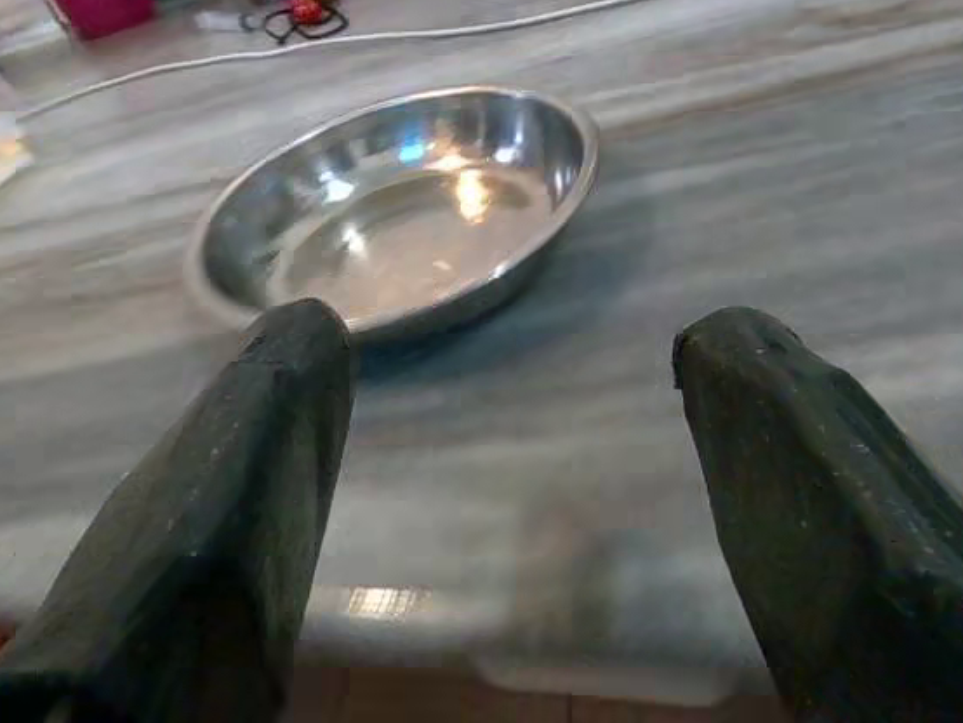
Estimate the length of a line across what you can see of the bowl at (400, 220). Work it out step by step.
Real span ≈ 12.8 cm
Opposite edges: (197, 288), (596, 155)
Apparent span = sqrt((596 - 197)^2 + (288 - 155)^2) = 421 px
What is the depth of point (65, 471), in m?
0.202
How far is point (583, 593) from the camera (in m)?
0.135
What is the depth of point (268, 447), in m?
0.067
